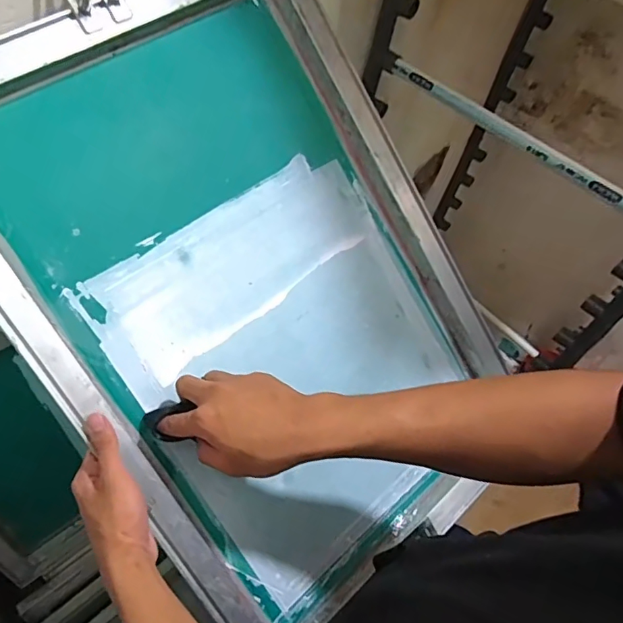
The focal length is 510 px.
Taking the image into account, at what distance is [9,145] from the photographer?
0.436 metres

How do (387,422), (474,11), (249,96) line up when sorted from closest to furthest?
(387,422) → (249,96) → (474,11)

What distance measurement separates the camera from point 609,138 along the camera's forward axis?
1328 mm

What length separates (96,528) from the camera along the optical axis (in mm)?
394

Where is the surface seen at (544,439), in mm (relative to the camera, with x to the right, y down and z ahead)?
(161, 93, 379)

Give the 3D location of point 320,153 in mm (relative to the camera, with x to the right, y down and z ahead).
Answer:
(5, -183, 636)

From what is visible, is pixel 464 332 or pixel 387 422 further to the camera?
pixel 464 332

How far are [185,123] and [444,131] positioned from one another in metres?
0.979

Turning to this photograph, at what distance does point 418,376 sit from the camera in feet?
2.134

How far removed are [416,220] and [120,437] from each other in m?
0.423

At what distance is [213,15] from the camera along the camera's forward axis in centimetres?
54.9

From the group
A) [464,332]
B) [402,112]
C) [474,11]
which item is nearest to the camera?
[464,332]

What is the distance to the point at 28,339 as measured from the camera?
0.410m

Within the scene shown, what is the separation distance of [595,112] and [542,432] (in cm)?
114.9

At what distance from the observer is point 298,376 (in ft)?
1.838

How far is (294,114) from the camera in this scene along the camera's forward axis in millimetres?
623

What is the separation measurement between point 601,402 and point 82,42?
1.702 feet

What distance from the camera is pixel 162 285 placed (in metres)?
0.499

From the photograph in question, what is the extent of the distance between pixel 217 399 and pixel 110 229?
0.662ft

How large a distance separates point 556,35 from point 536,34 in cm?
3.8

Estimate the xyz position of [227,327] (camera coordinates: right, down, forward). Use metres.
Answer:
(-0.090, 0.019, 0.529)

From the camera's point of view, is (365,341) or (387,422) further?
(365,341)

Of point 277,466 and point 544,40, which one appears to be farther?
point 544,40
